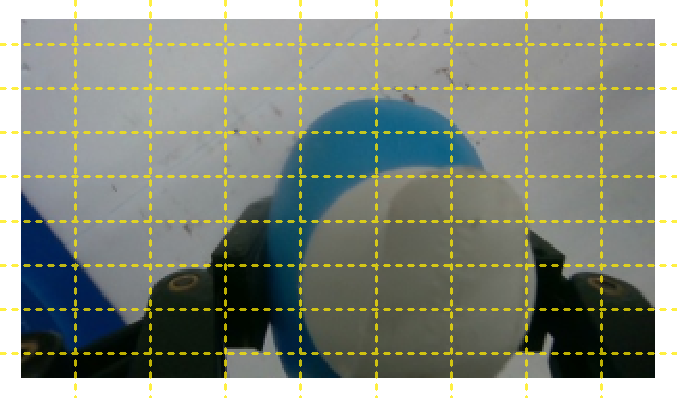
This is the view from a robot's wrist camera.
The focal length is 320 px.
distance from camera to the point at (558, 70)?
231 mm.

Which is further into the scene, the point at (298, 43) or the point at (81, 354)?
It would be the point at (298, 43).

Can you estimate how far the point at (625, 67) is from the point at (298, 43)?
~236 mm

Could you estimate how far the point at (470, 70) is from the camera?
Roughly 229 mm.

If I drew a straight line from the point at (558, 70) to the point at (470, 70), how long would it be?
About 65 mm apart.

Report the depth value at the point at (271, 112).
It's 225 mm away.

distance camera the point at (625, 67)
Depth: 233 mm.

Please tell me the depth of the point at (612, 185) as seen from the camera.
Maybe 234 mm.

